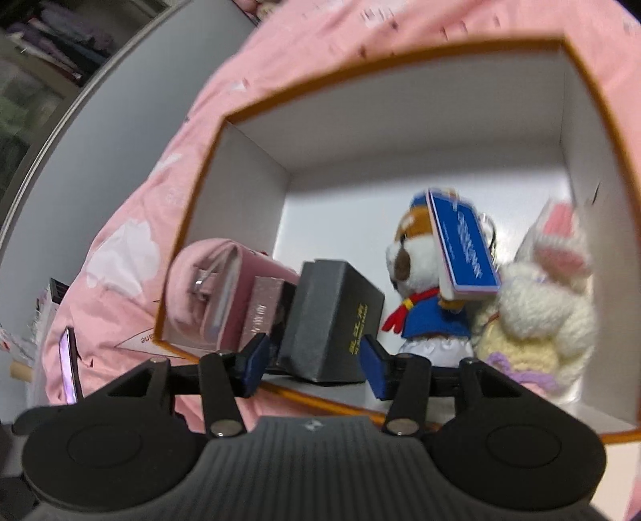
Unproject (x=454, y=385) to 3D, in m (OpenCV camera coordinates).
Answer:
(0.043, 0.036, 0.082)

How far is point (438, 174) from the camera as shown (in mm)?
242

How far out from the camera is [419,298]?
173mm

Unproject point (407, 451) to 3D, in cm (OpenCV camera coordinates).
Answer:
(1.8, 3.5, 4.8)

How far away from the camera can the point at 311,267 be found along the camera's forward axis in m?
0.192

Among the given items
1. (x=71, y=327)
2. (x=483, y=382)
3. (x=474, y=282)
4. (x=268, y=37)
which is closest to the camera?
(x=483, y=382)

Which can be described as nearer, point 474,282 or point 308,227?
point 474,282

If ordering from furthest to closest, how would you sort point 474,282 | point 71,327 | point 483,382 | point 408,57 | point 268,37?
1. point 268,37
2. point 71,327
3. point 408,57
4. point 474,282
5. point 483,382

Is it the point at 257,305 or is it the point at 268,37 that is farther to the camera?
the point at 268,37

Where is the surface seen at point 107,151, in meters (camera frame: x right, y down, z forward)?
(-0.985, -0.556, 1.091)

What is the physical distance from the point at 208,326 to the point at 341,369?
9.4cm

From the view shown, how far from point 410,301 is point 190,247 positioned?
15.6 centimetres

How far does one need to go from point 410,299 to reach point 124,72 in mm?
1692

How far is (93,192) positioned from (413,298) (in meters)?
1.457

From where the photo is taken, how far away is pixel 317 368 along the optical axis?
0.535 feet

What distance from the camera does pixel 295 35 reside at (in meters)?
0.492

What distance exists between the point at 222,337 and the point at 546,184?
271mm

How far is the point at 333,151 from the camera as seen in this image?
0.936 ft

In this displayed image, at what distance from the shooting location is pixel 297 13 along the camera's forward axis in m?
0.634

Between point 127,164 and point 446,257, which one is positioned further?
point 127,164

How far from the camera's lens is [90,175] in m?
1.047

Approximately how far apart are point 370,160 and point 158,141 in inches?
57.04

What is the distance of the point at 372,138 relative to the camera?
25.2 centimetres
